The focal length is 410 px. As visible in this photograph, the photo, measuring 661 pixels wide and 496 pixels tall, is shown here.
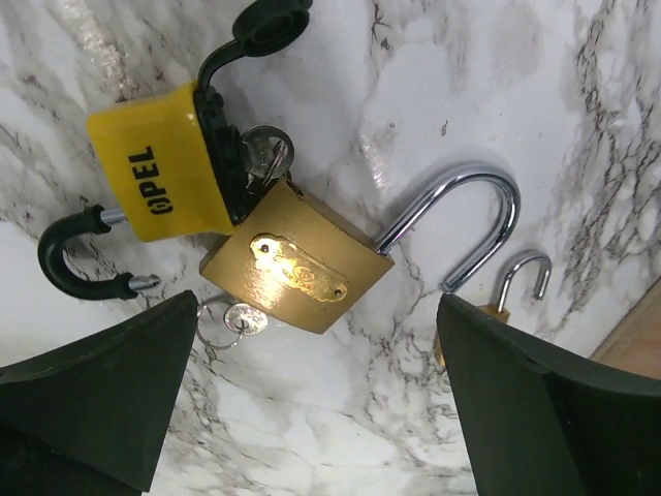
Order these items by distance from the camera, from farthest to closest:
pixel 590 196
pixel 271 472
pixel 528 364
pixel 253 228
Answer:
pixel 271 472
pixel 590 196
pixel 253 228
pixel 528 364

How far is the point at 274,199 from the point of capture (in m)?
0.147

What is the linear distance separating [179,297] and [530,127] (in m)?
0.155

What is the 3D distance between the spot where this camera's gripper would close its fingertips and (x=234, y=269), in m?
0.035

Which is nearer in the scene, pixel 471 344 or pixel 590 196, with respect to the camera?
pixel 471 344

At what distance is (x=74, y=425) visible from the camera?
3.11 inches

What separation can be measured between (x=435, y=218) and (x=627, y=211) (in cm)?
10.6

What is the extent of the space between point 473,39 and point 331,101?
57 millimetres

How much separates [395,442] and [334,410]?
6.2 cm

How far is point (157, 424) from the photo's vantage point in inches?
4.63

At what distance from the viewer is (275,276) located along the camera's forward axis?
0.534ft

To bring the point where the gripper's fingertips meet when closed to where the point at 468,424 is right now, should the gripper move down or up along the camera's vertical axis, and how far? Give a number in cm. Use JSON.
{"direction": "down", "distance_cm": 3.2}

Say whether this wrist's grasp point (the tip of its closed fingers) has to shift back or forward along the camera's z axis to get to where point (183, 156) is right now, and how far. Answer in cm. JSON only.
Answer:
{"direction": "back", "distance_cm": 3.0}

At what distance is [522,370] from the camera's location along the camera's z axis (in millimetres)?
86

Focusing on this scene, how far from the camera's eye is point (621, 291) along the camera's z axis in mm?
236

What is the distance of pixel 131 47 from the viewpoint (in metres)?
0.127

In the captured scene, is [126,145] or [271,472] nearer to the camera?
[126,145]

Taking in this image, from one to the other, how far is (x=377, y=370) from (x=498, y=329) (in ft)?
0.438

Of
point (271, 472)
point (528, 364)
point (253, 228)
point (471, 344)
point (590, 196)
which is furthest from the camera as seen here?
point (271, 472)

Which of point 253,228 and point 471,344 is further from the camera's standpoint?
point 253,228

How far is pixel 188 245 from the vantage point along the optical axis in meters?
0.167

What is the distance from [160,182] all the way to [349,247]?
0.245 feet

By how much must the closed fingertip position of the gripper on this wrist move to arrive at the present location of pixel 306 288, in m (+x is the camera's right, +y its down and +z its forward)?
(-0.005, -0.004, 0.020)

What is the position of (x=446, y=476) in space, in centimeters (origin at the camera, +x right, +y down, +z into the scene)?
(8.8, 17.4, 31.1)

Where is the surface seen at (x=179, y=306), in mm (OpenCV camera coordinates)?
(-51, 18, 135)

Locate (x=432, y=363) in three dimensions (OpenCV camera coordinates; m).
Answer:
(0.058, 0.064, 0.236)

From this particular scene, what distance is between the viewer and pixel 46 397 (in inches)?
2.81
